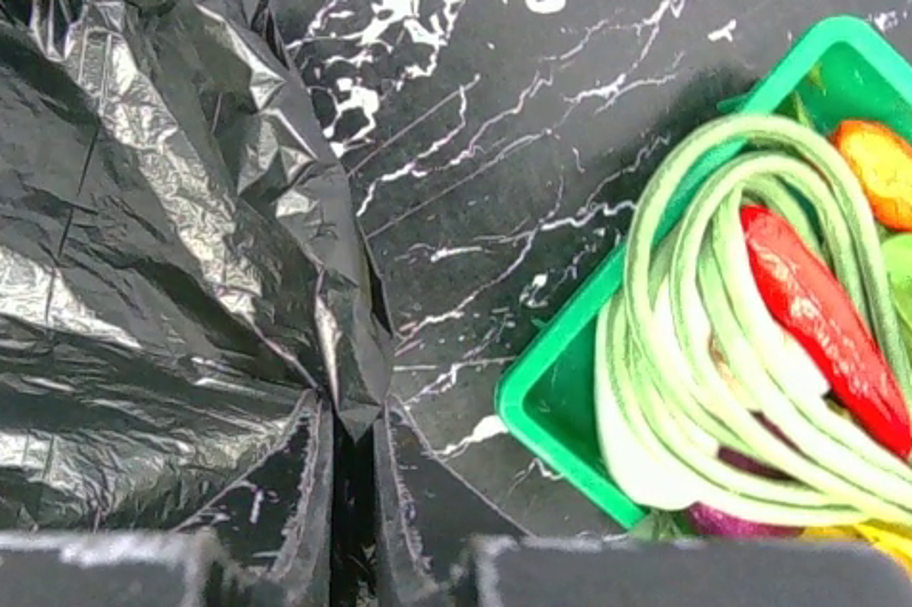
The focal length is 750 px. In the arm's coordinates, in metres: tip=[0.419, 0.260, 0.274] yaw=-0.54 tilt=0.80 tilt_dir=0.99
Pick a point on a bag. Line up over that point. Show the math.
Bag: pixel (33, 228)
Spot straight below the gripper: (356, 410)
Offset right in the picture ~ -0.064 m
Offset up in the picture ~ 0.036 m
Picture right, in the arm's axes = (cos(yaw), sin(yaw)) = (cos(-0.54), sin(-0.54)) = (0.858, -0.514)
Picture up, in the arm's axes = (-sin(yaw), cos(yaw)) = (0.514, 0.858)
Move = offset right * picture right + offset up * picture up = -0.064 * (0.858, -0.514) + 0.036 * (0.514, 0.858) = (-0.036, 0.064) m
New position = tip + move = (0.419, 0.260) + (-0.036, 0.064) = (0.383, 0.324) m
Distance to move = sqrt((-0.036)**2 + 0.064**2) = 0.073 m
Already lined up (within 0.02 m)? 0.073 >= 0.02, so no
